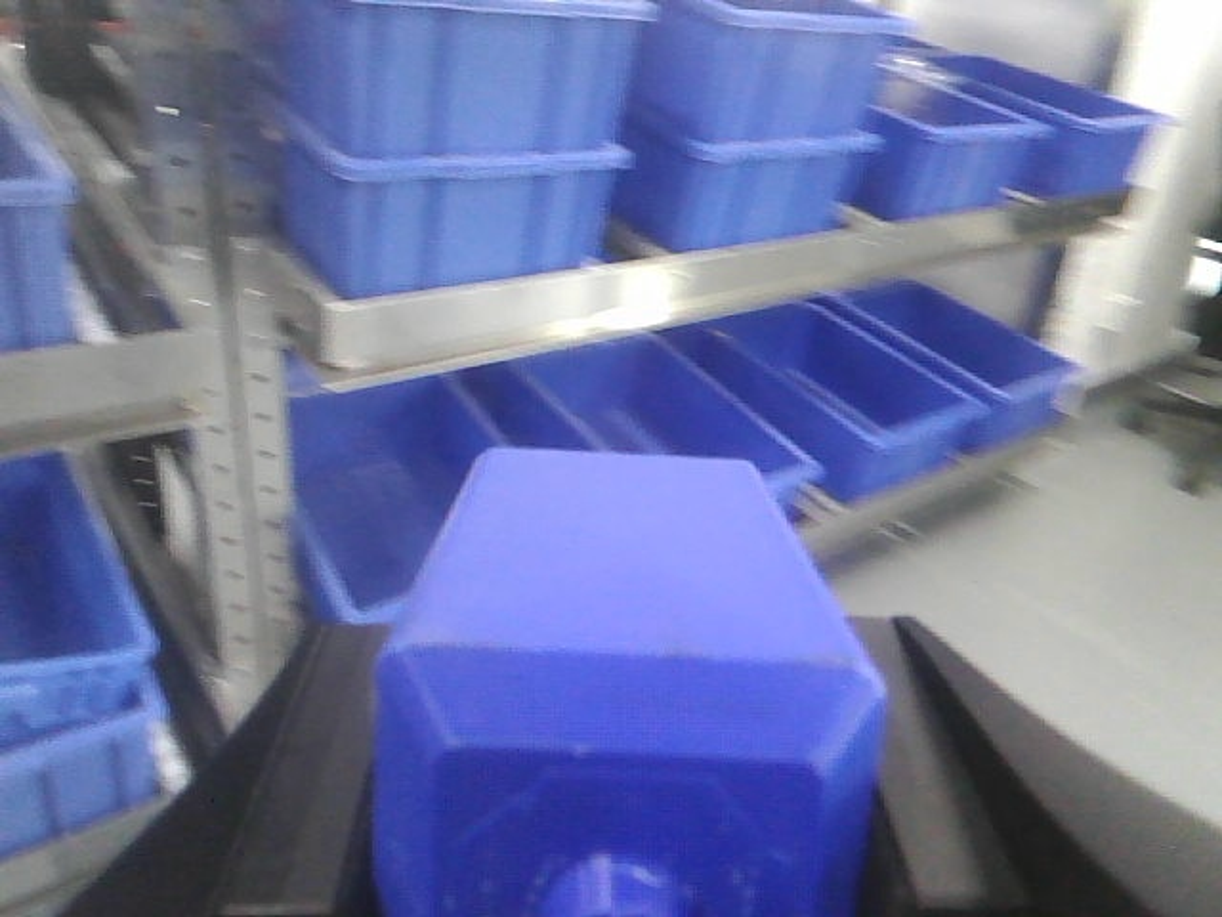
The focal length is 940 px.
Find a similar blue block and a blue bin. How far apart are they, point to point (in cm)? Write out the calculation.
Similar blue block: at (631, 688), depth ≈ 7.5 cm
Blue bin: at (1016, 377), depth ≈ 220.6 cm
Offset across the image ≈ 95.3 cm
Depth offset = 220.6 − 7.5 = 213.1 cm
Straight-line distance = √(offset across the image² + depth offset²) = √(95.3² + 213.1²) = 233.4 cm
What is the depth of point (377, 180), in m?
0.936
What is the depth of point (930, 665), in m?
0.097
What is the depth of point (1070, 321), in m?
2.528
